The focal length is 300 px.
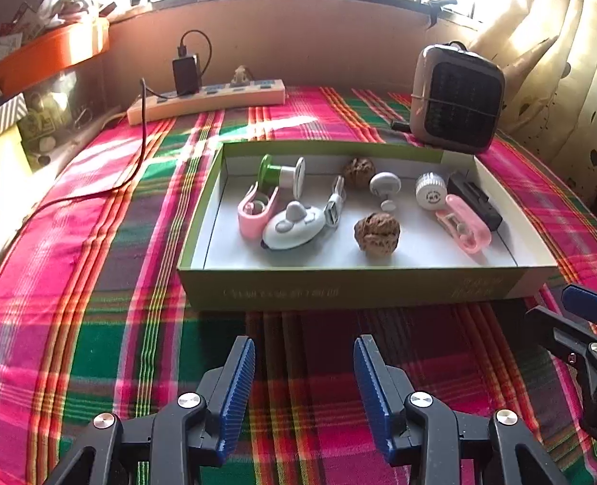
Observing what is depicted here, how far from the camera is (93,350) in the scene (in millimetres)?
137

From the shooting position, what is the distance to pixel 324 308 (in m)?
0.158

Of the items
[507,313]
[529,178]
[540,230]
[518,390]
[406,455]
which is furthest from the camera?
[529,178]

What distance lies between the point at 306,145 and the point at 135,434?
0.232 meters

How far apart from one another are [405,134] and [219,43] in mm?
411

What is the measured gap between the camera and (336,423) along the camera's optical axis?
118 mm

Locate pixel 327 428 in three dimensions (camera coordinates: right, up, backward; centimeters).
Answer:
(1.3, -8.5, -11.7)

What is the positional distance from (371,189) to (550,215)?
23.7 centimetres

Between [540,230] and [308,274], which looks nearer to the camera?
[308,274]

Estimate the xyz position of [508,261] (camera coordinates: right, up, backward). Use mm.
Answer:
(168, -11, -194)

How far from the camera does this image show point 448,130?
310 millimetres

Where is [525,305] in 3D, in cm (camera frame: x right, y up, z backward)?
(16.6, -4.2, -16.6)

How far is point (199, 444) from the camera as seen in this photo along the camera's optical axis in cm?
6.1

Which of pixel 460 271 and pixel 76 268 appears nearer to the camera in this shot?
pixel 460 271

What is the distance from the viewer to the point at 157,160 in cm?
29.4

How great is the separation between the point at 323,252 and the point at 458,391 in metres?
0.120

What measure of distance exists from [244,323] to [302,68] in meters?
0.549

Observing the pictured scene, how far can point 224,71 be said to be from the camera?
52.0cm

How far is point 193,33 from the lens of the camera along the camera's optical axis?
1.499ft

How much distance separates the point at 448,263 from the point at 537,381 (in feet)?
0.347

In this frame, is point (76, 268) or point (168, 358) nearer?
point (168, 358)

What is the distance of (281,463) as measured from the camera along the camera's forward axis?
0.104 m

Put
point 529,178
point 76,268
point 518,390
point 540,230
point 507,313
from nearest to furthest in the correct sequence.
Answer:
point 518,390 < point 507,313 < point 76,268 < point 540,230 < point 529,178
